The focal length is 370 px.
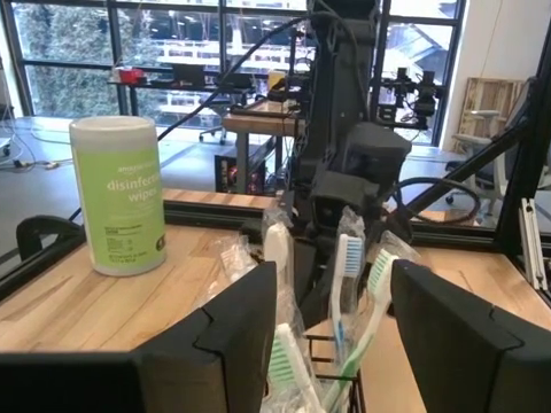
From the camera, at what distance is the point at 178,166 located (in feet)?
12.014

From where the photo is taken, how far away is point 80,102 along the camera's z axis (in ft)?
15.576

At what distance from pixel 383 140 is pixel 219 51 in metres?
4.363

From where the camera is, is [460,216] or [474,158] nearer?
[474,158]

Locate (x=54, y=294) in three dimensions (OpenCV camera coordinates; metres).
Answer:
(-0.291, 0.116, 0.511)

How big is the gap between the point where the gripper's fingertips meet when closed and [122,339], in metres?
0.399

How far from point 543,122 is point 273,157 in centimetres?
244.2

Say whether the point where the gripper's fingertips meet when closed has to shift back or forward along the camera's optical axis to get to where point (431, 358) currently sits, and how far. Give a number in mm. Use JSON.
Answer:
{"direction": "back", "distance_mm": 30}

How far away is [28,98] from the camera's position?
482.3 cm

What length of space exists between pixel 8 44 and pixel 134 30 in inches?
58.18

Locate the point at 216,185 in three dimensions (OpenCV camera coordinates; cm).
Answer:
(-41.2, -15.0, 267.8)

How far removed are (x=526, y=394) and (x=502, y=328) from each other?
0.014 meters

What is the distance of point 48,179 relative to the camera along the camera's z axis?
139.18 inches

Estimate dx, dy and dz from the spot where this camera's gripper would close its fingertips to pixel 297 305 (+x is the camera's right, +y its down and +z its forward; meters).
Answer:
(0.000, 0.061, 0.194)

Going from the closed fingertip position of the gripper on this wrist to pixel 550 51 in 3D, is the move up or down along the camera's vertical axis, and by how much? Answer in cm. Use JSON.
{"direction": "up", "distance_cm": 25.2}

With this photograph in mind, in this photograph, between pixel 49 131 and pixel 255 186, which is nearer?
pixel 255 186

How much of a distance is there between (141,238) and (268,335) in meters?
0.490

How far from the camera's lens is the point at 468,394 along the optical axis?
0.064m

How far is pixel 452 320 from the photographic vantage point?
0.226ft

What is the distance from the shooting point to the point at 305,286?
0.311 m

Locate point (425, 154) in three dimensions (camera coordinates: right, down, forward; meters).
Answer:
(1.690, -0.589, 4.069)

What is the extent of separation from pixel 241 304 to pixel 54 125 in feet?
18.010

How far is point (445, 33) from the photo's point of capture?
383.5 centimetres

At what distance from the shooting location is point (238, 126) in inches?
77.78

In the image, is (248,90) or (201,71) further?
(201,71)

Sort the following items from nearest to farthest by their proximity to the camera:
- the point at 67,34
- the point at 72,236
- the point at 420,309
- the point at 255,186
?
1. the point at 420,309
2. the point at 72,236
3. the point at 255,186
4. the point at 67,34

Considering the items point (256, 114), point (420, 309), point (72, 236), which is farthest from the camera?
point (256, 114)
